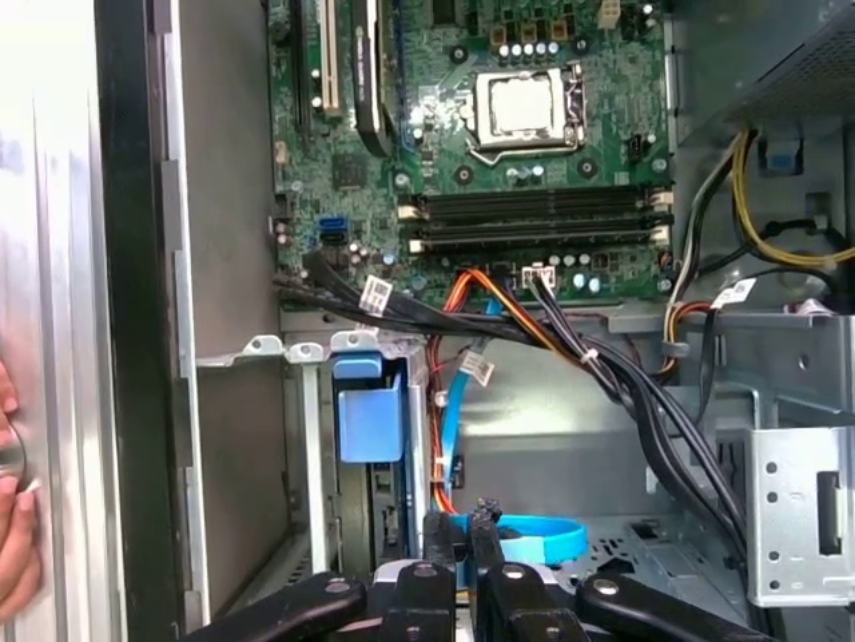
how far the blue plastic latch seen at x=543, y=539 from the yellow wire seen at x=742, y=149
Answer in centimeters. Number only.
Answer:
26.0
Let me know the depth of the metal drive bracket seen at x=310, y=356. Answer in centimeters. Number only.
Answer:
19.1
